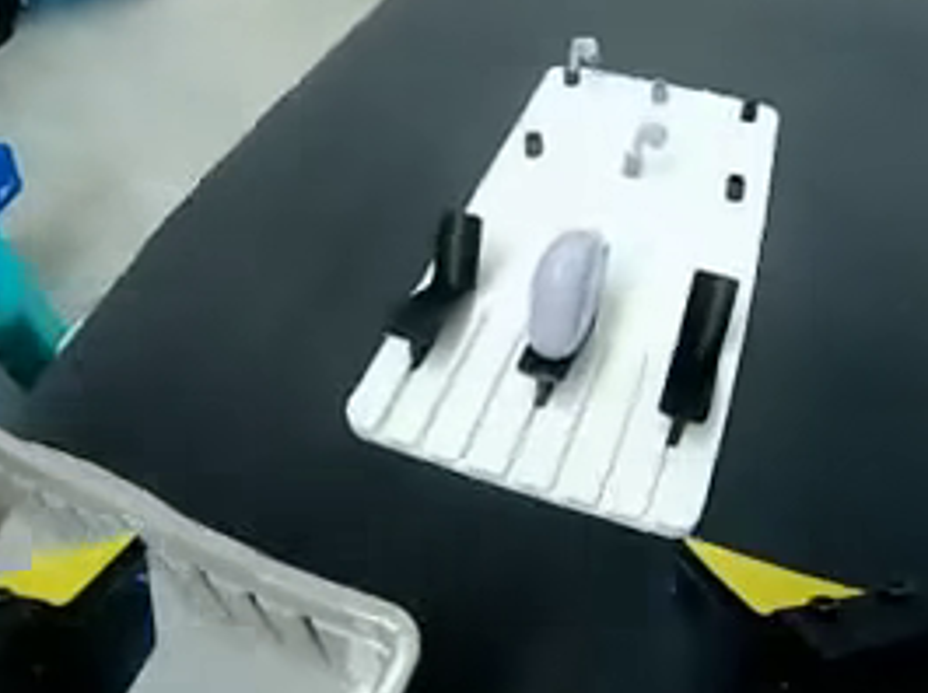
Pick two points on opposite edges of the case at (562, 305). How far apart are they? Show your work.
Real size ≈ 5.9 cm
Opposite edges: (552, 369), (576, 227)
Size in the image = sqrt((576 - 552)^2 + (369 - 227)^2) = 144 px
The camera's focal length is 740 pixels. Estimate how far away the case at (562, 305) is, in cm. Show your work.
Distance from the camera = focal length * real size / size in the image = 740 * 5.9 / 144 = 30.3 cm
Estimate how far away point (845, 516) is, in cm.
26.1
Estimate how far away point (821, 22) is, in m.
0.523
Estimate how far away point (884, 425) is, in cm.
28.5
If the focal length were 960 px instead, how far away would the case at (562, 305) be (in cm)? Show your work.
Distance from the camera = focal length * real size / size in the image = 960 * 5.9 / 144 = 39.3 cm
